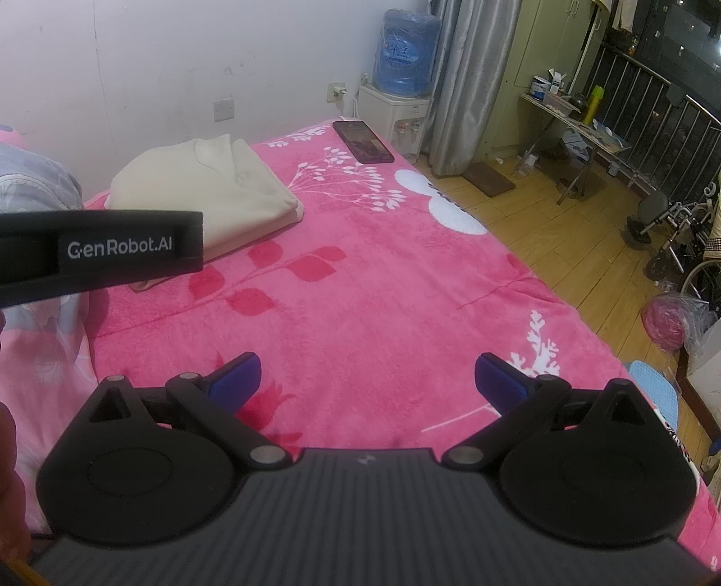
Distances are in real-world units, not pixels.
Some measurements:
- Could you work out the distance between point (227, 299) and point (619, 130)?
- 3.1m or so.
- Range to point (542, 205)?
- 1.6m.
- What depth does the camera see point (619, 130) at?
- 2.0m or so.
